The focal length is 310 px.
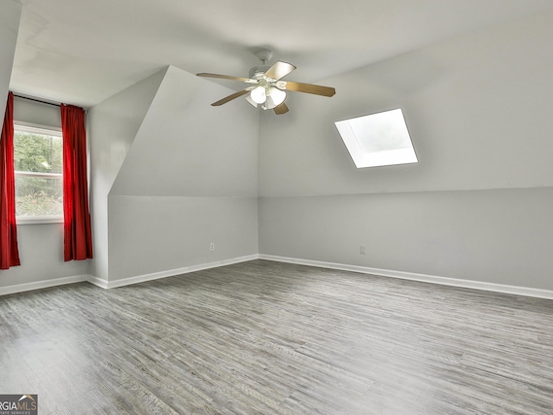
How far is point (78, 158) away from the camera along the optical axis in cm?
463

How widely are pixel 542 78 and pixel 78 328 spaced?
4745 mm

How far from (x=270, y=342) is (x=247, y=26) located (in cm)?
266

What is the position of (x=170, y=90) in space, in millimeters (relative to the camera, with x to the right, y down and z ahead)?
(-1243, -1374, 3751)

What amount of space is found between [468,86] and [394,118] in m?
1.16

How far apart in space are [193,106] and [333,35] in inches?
79.5

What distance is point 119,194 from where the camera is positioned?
4.37 m

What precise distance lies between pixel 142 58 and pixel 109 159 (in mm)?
1590

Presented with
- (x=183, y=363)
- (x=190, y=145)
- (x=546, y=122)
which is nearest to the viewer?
(x=183, y=363)

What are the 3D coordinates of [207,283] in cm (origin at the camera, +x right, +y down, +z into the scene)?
(-96, 106, 441)

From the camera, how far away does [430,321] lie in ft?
9.33

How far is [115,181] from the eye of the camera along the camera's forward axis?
4174mm

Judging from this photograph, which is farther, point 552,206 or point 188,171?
point 188,171

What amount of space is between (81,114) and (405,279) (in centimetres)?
527

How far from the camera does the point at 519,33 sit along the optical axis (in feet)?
8.71

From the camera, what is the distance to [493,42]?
9.16 ft

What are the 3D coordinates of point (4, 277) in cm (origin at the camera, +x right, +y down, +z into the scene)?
(-345, 89, 411)

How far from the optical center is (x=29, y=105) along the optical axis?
434 centimetres

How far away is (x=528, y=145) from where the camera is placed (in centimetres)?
311

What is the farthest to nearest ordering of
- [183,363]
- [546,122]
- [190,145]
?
[190,145] → [546,122] → [183,363]

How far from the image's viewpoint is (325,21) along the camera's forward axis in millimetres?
2675

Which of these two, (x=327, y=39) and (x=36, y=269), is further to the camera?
(x=36, y=269)

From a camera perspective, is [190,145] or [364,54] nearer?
[364,54]
